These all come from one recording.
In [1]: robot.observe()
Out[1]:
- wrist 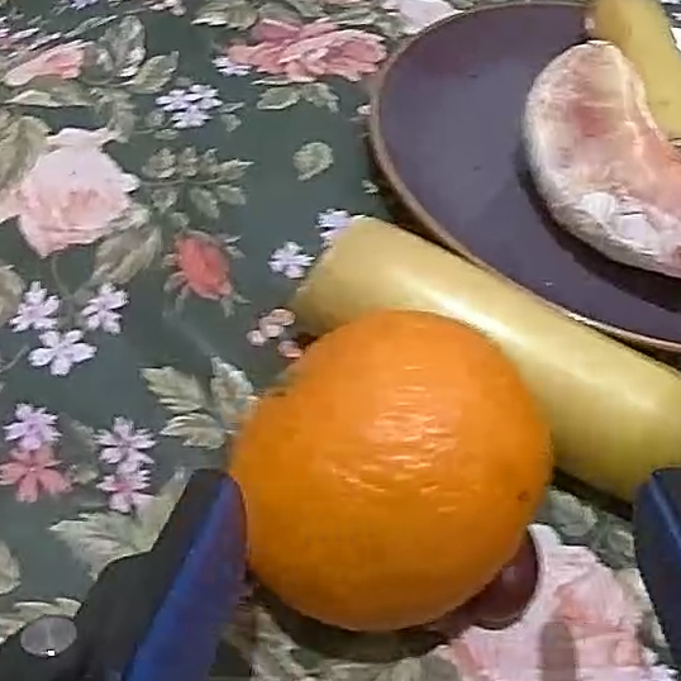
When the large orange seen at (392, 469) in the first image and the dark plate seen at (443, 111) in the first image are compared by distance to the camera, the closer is the large orange.
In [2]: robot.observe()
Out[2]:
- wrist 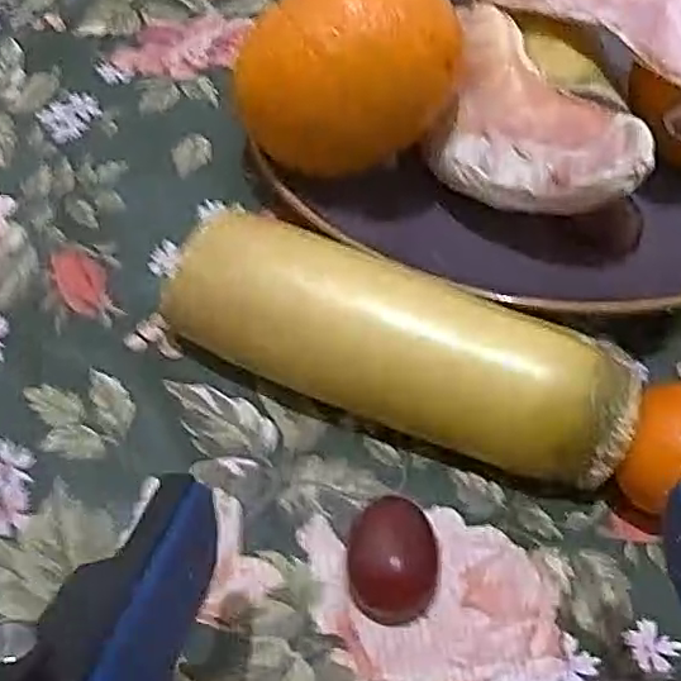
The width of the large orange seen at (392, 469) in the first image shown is 5.8 centimeters.
